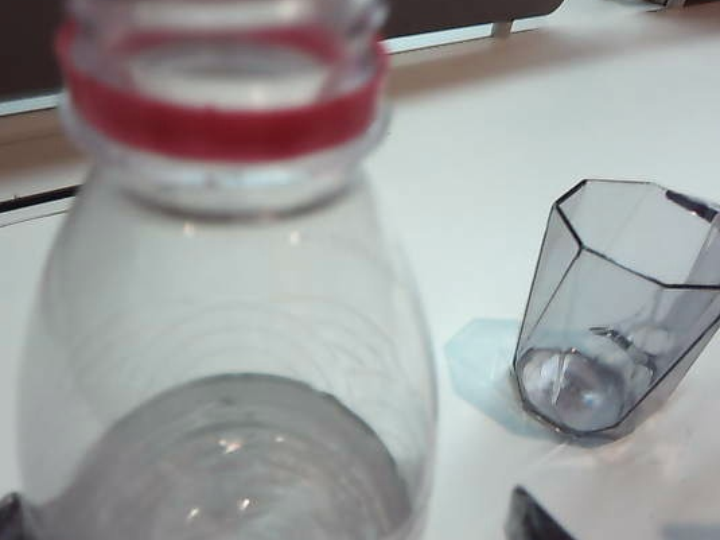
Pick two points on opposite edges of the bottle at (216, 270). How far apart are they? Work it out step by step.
True span ≈ 21.6 cm
Opposite edges: (45, 270), (407, 270)
Span in pixels = 407 - 45 = 362 px
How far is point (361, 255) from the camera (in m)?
0.394
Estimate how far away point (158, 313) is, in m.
0.338
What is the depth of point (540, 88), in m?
0.648
